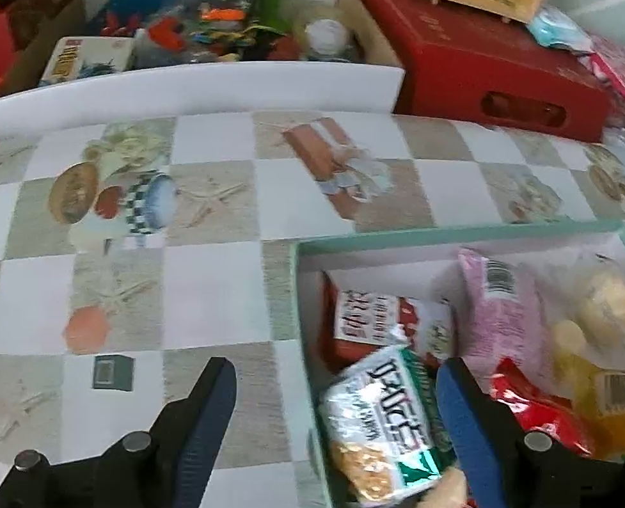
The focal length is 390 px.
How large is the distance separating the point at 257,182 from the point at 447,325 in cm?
15.7

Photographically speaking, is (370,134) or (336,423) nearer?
(336,423)

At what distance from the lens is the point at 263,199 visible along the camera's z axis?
0.861 ft

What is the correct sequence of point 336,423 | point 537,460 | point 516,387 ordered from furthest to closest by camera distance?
point 336,423, point 516,387, point 537,460

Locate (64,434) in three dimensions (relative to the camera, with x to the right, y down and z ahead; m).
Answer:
(-0.134, 0.094, 0.163)

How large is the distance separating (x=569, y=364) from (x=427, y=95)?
1.040 feet

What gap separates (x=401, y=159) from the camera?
298 mm

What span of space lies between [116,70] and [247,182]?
25.0cm

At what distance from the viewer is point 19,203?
0.23m

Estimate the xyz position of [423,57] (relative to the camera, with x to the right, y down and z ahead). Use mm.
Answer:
(115, -209, 367)

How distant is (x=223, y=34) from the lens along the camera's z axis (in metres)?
0.41

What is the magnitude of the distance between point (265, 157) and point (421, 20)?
0.983 ft

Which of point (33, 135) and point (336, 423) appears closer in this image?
point (336, 423)

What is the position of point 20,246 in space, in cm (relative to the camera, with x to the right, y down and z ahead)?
(-20.2, -0.7, 21.7)

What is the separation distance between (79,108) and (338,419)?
325 millimetres

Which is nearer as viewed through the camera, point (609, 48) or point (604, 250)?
point (604, 250)

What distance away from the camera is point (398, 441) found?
0.15m

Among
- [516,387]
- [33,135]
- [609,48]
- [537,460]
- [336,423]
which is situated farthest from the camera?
[609,48]

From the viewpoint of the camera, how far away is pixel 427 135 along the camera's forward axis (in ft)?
1.05

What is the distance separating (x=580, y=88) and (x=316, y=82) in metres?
0.38

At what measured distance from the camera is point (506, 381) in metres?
0.14

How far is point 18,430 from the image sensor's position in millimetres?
158

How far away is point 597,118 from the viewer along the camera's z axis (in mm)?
437
